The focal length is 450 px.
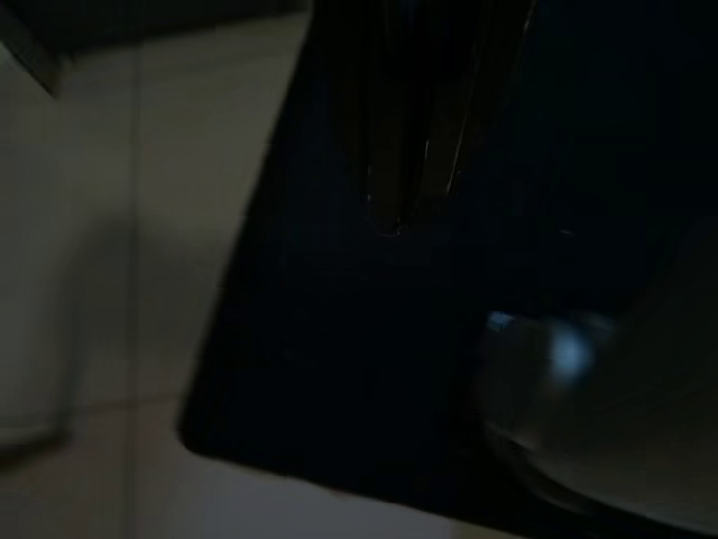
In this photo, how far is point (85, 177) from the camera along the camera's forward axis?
863 mm

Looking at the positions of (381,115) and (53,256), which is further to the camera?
(53,256)

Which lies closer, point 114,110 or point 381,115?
point 381,115

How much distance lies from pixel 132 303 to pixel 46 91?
514 millimetres

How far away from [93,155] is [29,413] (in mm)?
495

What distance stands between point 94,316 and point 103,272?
8.1 centimetres

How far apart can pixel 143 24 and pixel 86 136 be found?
0.253 m

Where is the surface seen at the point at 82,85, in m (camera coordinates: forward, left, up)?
(0.932, 0.578, 0.417)

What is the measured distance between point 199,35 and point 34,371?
742 millimetres

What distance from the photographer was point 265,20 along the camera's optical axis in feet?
3.030

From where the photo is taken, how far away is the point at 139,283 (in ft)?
2.627

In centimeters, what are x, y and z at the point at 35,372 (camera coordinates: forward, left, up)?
(80.3, 58.1, -16.1)

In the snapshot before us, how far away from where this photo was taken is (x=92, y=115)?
90.4 cm

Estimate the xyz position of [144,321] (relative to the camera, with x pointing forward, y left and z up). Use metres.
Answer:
(0.787, 0.376, -0.069)

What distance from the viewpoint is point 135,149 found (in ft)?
2.848

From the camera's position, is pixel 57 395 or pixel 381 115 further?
pixel 57 395

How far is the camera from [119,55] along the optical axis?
3.089 ft

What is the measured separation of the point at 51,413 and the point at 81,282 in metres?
0.235

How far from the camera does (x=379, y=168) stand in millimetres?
78

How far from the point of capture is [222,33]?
92.5 centimetres

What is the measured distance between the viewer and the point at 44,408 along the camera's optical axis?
78.6cm
